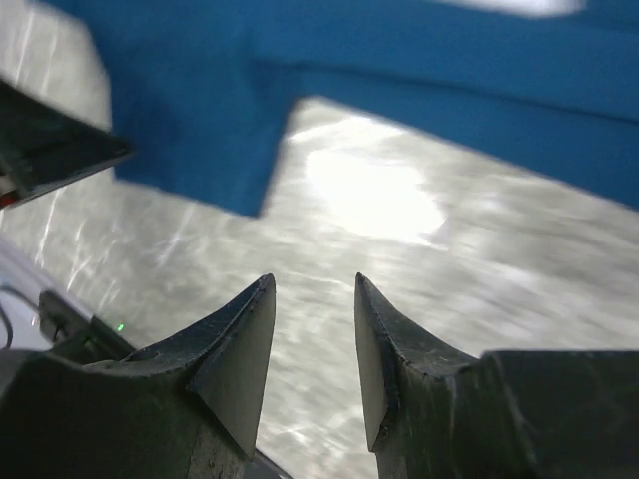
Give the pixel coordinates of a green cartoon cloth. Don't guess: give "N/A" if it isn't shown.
N/A
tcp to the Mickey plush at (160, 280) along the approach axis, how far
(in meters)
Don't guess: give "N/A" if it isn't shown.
N/A
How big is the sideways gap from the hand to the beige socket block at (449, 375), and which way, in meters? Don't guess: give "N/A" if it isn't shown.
N/A
